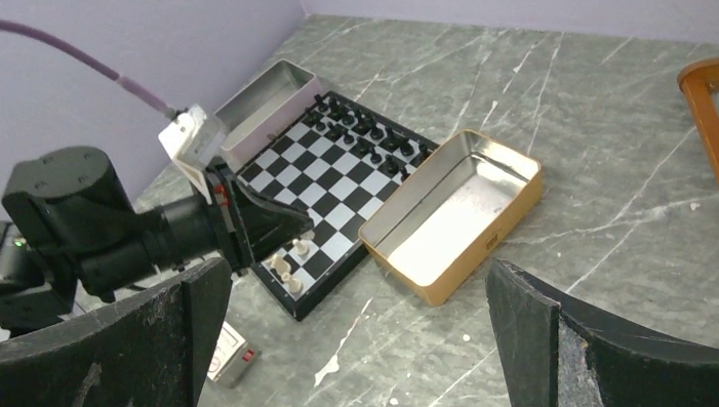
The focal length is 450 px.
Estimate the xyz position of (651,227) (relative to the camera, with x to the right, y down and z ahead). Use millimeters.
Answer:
(296, 24, 437)

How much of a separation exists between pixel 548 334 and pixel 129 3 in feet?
2.680

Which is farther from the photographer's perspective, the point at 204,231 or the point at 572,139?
the point at 572,139

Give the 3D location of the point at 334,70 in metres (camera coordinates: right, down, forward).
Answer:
(-0.043, -0.238, 0.803)

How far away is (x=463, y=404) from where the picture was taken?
0.404 meters

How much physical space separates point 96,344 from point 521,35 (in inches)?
28.68

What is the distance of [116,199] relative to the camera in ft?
1.103

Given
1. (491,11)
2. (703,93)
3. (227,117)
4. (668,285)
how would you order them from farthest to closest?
(227,117)
(491,11)
(703,93)
(668,285)

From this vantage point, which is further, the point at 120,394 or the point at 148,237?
the point at 148,237

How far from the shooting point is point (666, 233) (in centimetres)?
42.8

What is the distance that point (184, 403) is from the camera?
0.115 meters

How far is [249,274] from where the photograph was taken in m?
0.589

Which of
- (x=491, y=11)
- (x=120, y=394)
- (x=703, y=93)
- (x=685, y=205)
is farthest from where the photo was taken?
(x=491, y=11)

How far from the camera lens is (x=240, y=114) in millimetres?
805

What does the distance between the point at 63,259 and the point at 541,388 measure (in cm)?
35.8

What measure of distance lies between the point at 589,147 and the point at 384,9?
1.611 ft

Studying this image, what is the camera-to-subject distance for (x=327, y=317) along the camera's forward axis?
51.0cm

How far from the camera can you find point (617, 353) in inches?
2.68

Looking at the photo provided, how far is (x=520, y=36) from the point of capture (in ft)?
2.229

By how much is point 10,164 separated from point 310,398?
0.556 m

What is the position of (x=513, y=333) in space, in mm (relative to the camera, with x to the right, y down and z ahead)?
(42, 35, 118)

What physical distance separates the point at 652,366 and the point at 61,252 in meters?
0.381

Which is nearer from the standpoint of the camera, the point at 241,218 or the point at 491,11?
the point at 241,218
